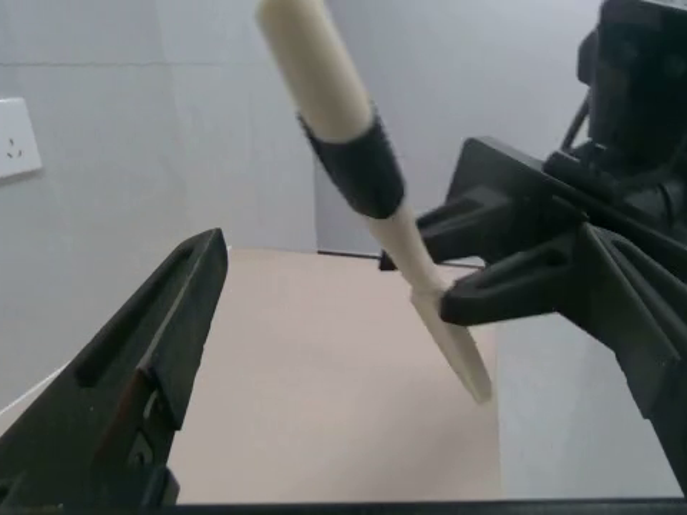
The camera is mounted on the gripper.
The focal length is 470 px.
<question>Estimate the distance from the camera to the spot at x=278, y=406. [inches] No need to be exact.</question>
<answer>24 in</answer>
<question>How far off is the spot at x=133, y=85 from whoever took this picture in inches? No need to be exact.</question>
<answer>29 in</answer>
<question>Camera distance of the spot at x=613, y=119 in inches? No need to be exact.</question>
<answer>8 in</answer>
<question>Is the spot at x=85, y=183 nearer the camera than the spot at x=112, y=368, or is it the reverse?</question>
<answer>The spot at x=112, y=368</answer>
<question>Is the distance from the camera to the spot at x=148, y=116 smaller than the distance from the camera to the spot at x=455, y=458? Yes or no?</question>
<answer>No</answer>
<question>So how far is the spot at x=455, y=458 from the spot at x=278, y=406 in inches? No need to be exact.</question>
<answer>9 in</answer>
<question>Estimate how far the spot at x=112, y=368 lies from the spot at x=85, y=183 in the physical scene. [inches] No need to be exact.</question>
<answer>27 in</answer>
